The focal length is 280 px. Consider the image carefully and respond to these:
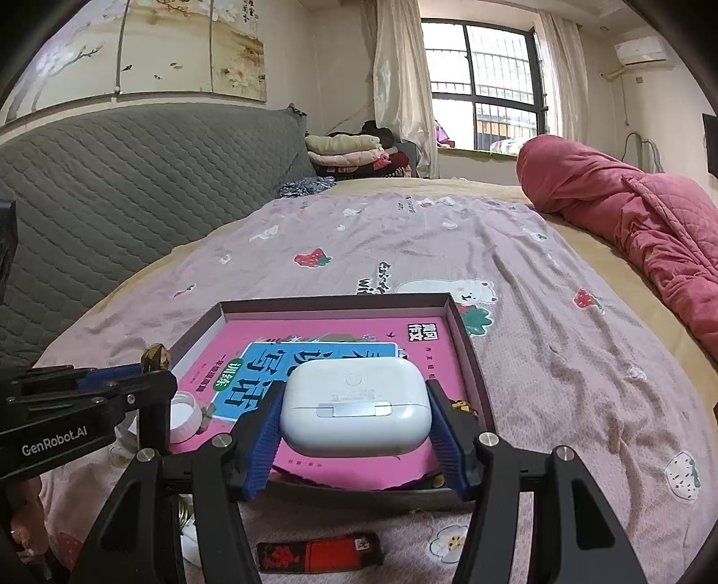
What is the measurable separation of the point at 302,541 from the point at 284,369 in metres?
0.17

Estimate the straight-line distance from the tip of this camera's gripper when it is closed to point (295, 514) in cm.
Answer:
10.3

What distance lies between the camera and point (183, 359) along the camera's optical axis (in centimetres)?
27.1

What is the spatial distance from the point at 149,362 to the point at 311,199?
3.276 feet

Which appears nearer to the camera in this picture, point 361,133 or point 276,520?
point 276,520

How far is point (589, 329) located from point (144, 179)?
3.562 feet

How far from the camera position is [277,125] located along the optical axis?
4.217 feet

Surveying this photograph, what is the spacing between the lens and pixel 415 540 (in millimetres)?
118

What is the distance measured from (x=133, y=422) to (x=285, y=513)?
167mm

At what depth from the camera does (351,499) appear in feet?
0.41

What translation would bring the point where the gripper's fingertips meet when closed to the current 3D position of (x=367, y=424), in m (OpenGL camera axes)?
(0.003, -0.002, 0.039)

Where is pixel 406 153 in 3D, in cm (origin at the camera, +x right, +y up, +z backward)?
(46.2, 146.7, -219.2)

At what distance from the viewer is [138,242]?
59.4 centimetres

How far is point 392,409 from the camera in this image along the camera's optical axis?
9.3 centimetres

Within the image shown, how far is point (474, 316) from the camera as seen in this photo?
1.047 ft

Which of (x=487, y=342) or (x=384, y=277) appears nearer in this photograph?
(x=487, y=342)

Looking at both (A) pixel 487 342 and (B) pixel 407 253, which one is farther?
(B) pixel 407 253

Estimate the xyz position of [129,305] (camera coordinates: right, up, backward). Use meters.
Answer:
(-0.436, 0.017, -0.397)

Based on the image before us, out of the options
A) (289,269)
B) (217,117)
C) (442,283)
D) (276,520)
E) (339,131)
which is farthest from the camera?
(339,131)

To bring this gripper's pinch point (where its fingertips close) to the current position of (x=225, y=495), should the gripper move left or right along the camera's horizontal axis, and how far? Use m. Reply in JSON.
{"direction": "left", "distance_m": 0.034}

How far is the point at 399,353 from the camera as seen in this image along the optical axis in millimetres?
268

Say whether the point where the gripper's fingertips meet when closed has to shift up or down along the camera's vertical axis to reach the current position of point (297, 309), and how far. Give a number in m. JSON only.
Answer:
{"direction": "up", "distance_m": 0.042}

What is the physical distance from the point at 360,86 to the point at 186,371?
114.80 inches

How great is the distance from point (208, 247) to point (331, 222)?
33.0 centimetres

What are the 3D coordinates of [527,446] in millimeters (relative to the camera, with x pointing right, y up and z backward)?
(132, -102, -164)

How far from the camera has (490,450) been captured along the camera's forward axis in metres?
0.07

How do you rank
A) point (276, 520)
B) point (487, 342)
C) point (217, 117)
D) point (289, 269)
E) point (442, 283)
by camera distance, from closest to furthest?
point (276, 520) → point (487, 342) → point (442, 283) → point (289, 269) → point (217, 117)
